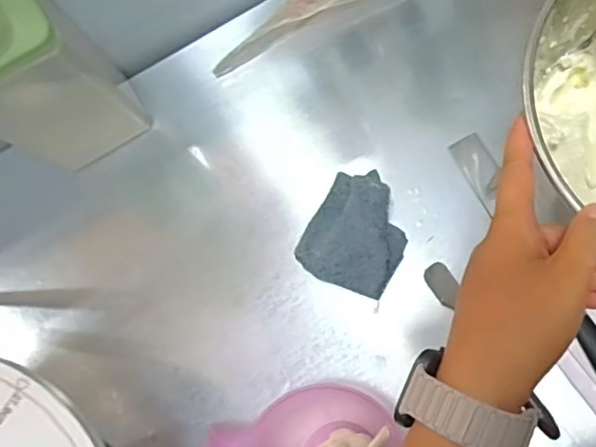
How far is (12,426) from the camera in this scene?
0.409 metres

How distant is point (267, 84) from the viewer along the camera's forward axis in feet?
3.244

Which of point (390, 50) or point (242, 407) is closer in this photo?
point (242, 407)

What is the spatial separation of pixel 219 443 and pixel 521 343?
0.289 m

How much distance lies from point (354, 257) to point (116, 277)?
23.1 cm

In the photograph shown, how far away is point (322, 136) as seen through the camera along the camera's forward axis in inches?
39.67

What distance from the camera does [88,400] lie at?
53.8cm

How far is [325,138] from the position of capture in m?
1.007

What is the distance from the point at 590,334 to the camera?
444 mm

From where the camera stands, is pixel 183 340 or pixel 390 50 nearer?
pixel 183 340

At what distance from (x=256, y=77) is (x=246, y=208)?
48.6cm

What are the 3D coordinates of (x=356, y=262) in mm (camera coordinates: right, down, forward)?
(55, 35, 509)

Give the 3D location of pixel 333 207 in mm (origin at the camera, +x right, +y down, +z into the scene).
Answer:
(36, -14, 520)

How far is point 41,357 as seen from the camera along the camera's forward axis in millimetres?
547

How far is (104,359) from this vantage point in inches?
21.96

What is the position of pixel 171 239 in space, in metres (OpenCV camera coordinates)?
(-0.110, 0.017, 0.591)

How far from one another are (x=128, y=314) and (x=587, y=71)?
0.454 metres

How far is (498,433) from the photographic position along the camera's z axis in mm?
233

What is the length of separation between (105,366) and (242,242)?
158 millimetres

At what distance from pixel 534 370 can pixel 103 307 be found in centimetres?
44.0
